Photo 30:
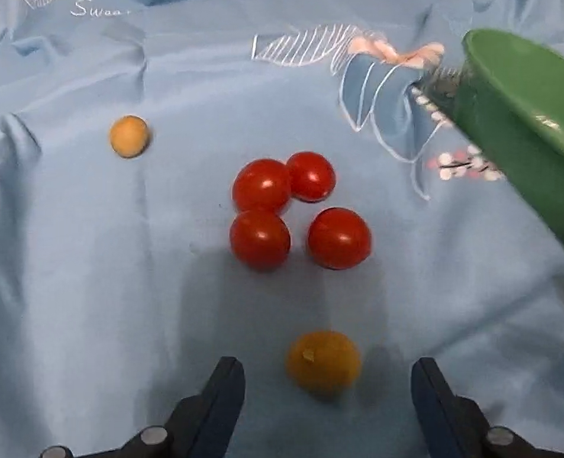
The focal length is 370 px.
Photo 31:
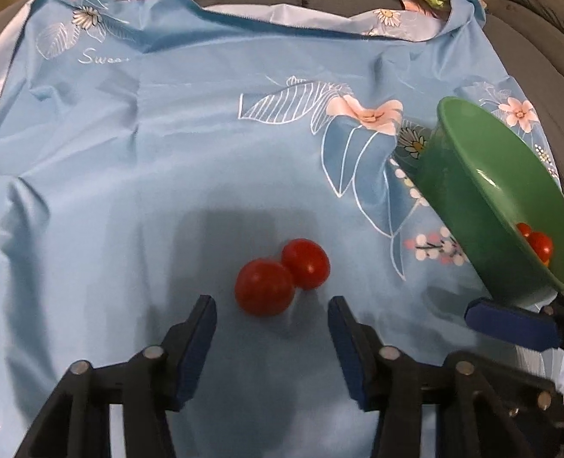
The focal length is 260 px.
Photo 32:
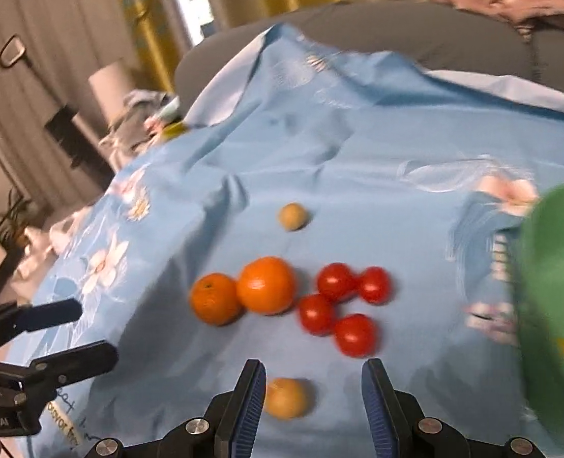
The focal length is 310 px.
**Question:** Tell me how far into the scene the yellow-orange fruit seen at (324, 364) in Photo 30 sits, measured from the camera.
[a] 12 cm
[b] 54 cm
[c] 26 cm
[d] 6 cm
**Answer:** [a] 12 cm

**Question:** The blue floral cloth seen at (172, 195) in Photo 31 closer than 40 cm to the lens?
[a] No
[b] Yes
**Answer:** [b] Yes

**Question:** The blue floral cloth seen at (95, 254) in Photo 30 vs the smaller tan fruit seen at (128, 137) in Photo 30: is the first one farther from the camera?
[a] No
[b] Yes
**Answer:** [a] No

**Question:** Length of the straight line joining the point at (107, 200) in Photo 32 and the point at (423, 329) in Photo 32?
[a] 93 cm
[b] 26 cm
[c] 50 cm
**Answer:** [c] 50 cm

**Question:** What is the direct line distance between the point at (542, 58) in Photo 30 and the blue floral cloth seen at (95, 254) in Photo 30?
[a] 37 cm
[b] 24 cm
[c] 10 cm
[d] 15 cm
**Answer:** [a] 37 cm

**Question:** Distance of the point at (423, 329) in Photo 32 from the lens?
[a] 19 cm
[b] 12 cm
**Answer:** [a] 19 cm

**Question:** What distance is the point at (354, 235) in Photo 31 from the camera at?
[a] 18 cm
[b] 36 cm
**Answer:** [a] 18 cm

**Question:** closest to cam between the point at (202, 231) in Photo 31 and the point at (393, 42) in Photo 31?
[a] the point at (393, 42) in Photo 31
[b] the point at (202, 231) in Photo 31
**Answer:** [b] the point at (202, 231) in Photo 31

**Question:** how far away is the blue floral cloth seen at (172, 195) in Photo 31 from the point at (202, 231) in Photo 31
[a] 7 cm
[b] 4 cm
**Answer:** [b] 4 cm

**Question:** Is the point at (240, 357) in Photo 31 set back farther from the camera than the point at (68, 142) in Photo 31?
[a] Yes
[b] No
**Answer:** [b] No

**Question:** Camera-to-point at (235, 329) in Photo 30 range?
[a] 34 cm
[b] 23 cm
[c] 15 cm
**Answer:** [c] 15 cm

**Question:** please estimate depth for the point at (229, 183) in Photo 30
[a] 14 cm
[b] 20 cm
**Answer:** [b] 20 cm

